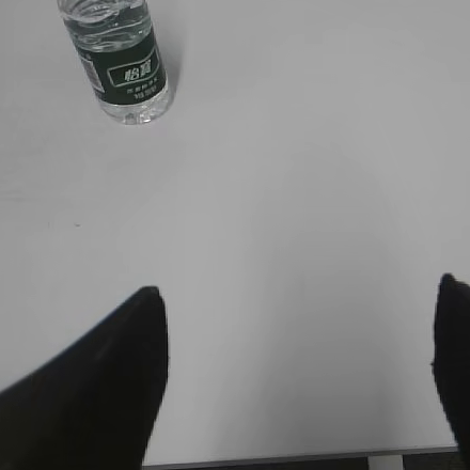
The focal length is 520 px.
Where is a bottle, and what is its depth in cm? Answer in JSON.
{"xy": [102, 0], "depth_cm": 36.2}
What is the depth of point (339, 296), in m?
0.362
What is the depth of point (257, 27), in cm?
53.2
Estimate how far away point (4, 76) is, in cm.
48.0
